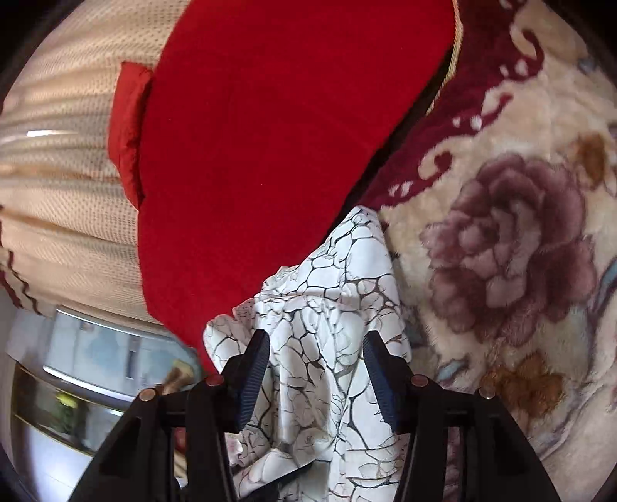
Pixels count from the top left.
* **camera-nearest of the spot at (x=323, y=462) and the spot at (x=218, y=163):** the spot at (x=323, y=462)
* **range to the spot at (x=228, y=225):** 472 mm
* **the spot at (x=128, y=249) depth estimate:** 886 mm
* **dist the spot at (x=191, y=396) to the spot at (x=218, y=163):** 434 mm
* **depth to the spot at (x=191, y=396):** 67 mm
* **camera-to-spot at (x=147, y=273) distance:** 779 mm
